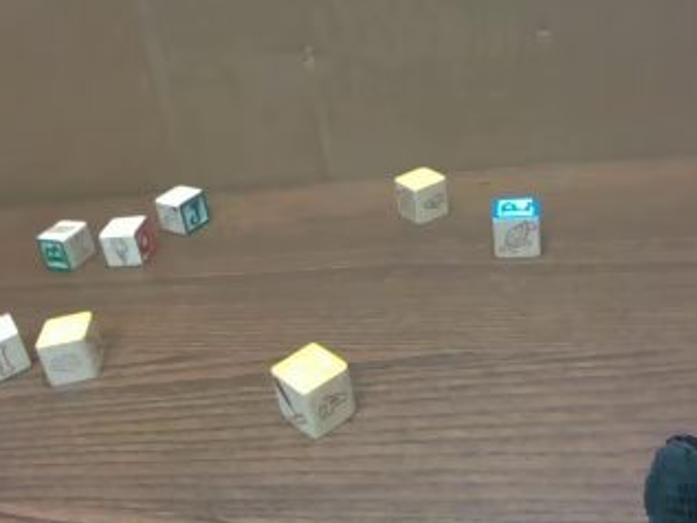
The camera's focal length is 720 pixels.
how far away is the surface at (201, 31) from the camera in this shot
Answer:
About 59.6 centimetres from the camera.
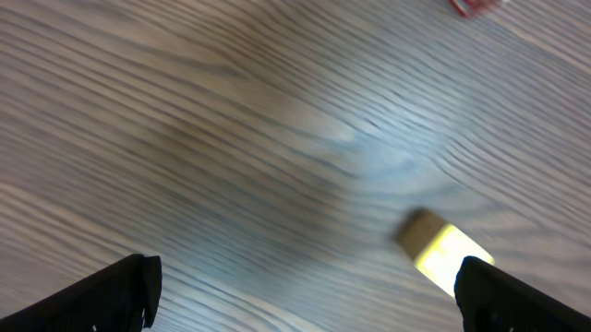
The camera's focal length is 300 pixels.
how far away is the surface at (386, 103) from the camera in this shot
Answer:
About 17.5 centimetres from the camera.
